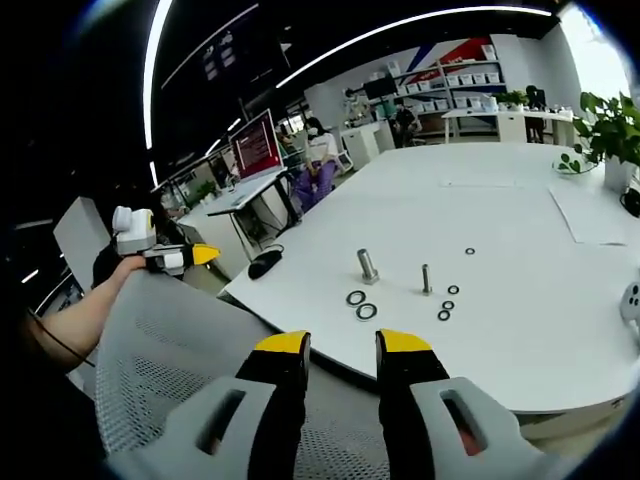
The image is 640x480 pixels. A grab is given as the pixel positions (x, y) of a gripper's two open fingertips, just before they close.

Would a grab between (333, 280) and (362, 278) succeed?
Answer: No

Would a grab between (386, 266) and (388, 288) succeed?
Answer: No

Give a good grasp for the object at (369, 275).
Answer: [[355, 276], [372, 253]]

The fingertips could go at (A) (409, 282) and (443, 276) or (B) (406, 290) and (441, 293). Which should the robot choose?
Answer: A

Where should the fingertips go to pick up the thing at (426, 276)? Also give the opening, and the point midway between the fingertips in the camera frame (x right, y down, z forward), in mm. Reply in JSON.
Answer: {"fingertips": [[421, 292], [432, 269]], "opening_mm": 50, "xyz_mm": [143, 63, 297]}

